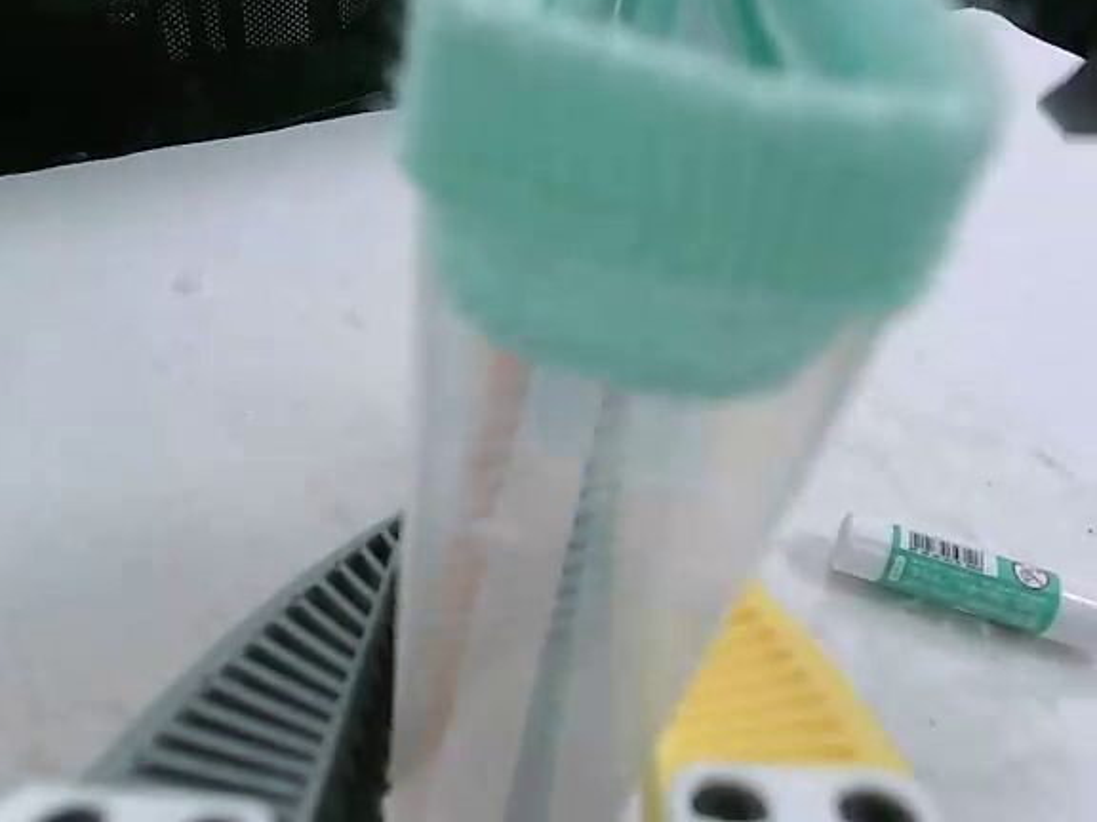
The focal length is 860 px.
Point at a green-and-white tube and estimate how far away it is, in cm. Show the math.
Location: (957, 573)
Opposite edges: (960, 613), (980, 548)
Apparent size = √((980 − 960)² + (613 − 548)²) = 68 px
Physical size ≈ 2.1 cm
Depth = focal length × physical size ÷ apparent size = 860 × 2.1 ÷ 68 = 26.6 cm
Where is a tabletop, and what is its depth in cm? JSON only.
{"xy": [107, 387], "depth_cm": 34.3}
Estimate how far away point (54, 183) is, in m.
0.453
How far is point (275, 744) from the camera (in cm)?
8.5
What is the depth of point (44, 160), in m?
0.621
